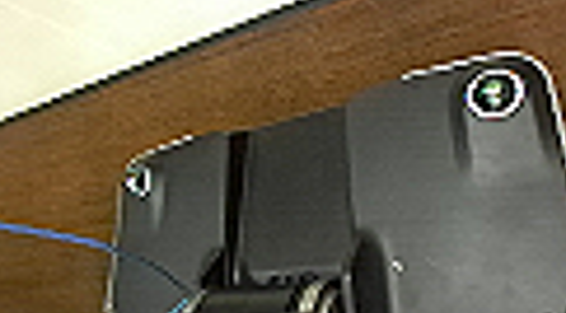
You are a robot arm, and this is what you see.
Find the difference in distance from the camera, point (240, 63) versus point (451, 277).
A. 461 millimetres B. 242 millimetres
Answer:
A
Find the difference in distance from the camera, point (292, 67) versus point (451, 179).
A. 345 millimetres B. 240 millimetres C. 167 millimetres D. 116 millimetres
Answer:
A
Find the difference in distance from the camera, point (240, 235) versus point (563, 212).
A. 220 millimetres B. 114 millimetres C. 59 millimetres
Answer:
A
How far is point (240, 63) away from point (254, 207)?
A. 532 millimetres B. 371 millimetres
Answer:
B
